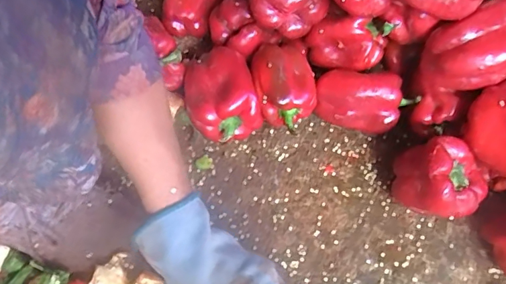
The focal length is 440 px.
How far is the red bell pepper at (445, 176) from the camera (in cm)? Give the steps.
Edges: (390, 188), (488, 188)
Real size ≈ 9.5 cm
Size in the image = 488 − 390 = 98 px
Depth = focal length × real size ÷ size in the image = 440 × 9.5 ÷ 98 = 42.7 cm
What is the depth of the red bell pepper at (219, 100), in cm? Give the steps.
Edges: (223, 46), (223, 142)
Real size ≈ 10.4 cm
Size in the image = 142 − 46 = 96 px
Depth = focal length × real size ÷ size in the image = 440 × 10.4 ÷ 96 = 47.7 cm
